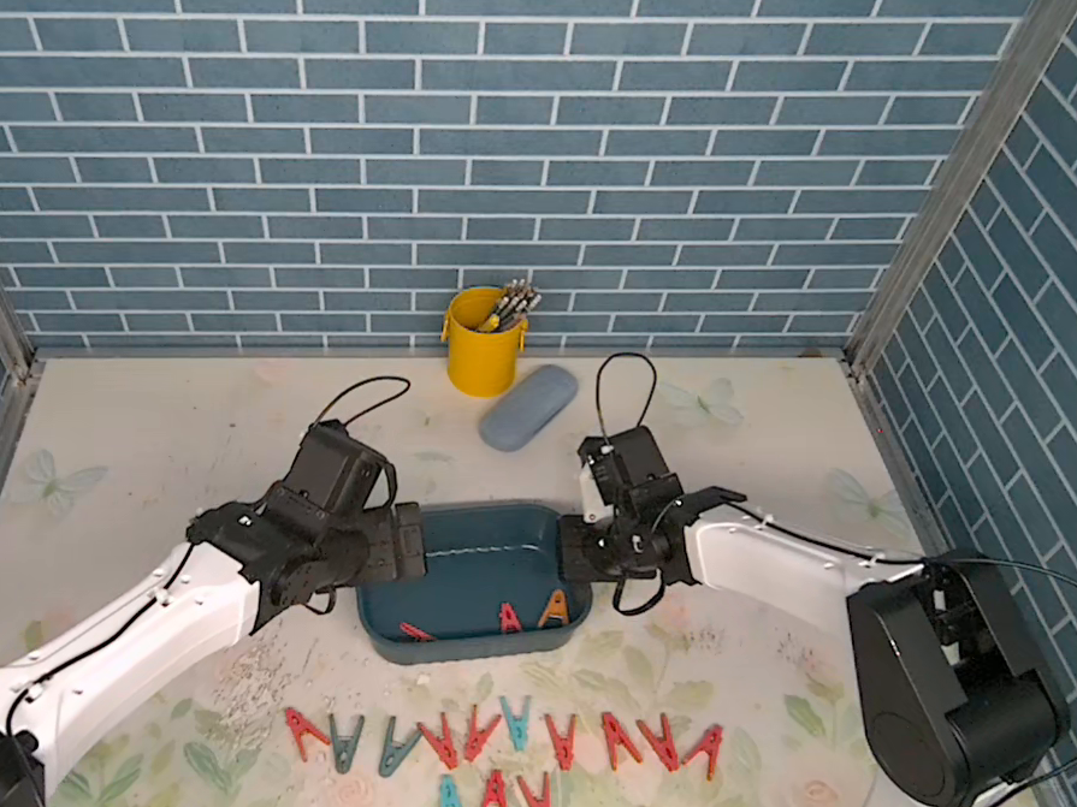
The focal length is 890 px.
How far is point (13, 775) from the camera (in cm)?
41.9
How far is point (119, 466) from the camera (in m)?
1.112
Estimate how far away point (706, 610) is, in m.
0.987
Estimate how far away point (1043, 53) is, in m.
0.917
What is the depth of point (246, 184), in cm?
106.2
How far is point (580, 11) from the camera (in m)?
0.903
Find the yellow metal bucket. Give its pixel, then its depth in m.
(483, 355), 1.142 m
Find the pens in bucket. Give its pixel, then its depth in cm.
(519, 300), 105.9 cm
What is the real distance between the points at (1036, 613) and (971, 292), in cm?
37.1
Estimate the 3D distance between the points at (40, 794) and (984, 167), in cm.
113.1
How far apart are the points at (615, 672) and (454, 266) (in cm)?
54.6
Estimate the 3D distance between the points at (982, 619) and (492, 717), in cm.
49.8
